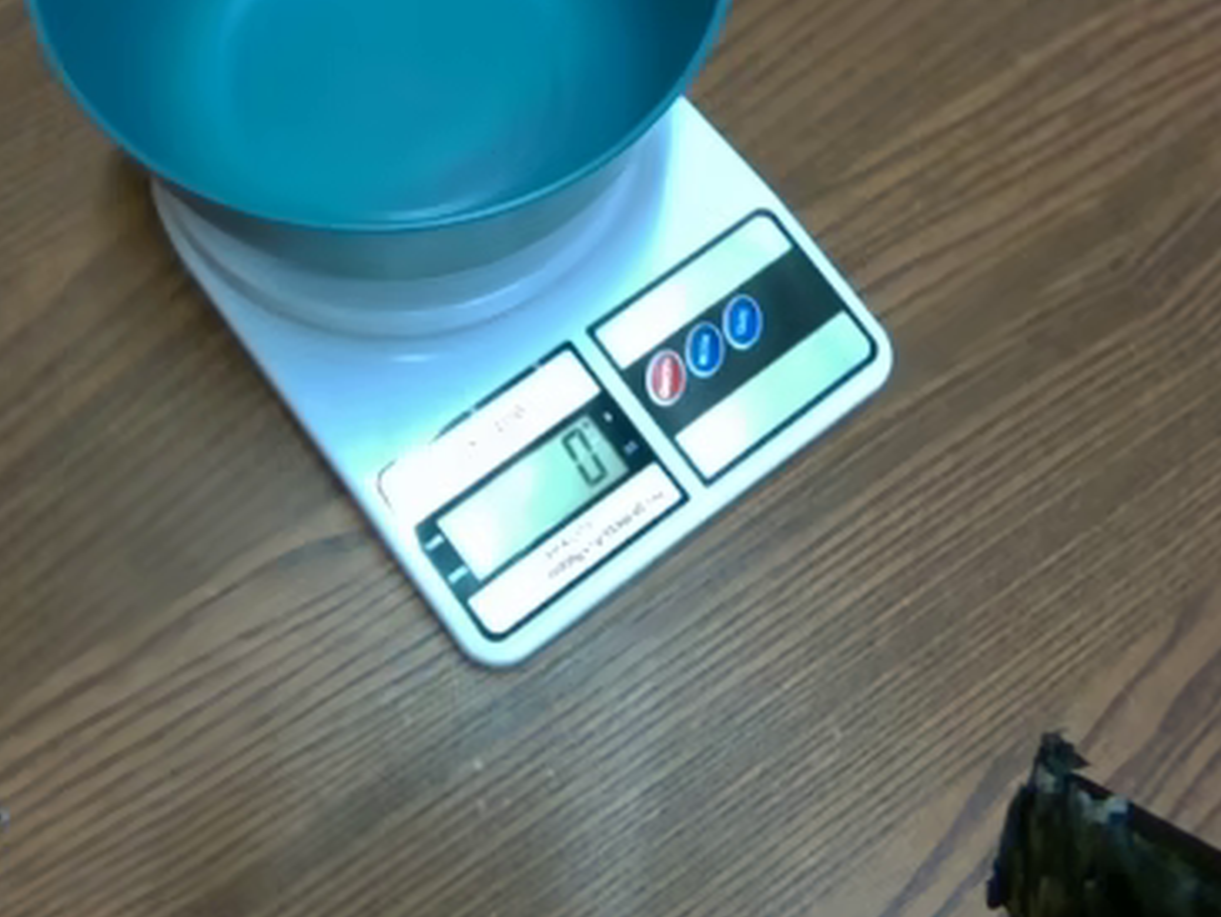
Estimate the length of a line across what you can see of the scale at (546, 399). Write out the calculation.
Actual size ≈ 15.0 cm
Edge pixels: (314, 444), (723, 142)
Size in pixels = √((723 − 314)² + (444 − 142)²) = 508 px
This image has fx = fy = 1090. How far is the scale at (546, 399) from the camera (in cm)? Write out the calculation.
Depth = focal length × actual size / size in pixels = 1090 × 15.0 / 508 = 32.2 cm
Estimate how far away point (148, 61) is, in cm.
29.1
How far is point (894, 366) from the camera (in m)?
0.328
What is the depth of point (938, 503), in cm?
31.5
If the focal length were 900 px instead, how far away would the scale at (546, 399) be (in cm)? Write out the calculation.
Depth = focal length × actual size / size in pixels = 900 × 15.0 / 508 = 26.6 cm
